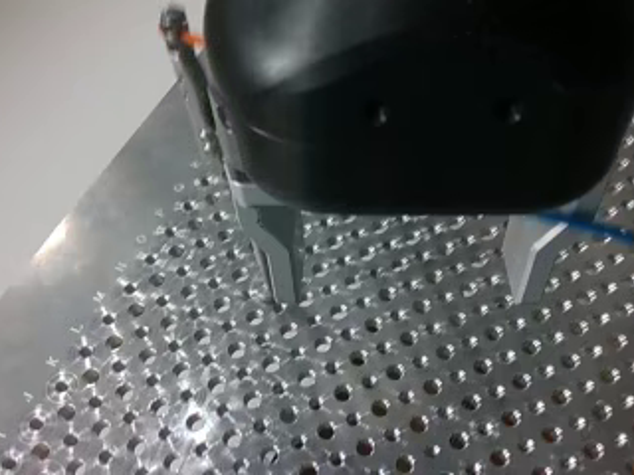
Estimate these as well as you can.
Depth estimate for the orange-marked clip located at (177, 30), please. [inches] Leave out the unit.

7.8

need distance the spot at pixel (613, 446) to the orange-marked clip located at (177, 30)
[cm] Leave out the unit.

26.0

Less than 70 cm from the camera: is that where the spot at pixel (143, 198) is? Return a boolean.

True

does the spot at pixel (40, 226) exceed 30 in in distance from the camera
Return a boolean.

False

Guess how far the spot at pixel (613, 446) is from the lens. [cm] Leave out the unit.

27.6

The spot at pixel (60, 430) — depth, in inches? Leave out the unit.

11.7

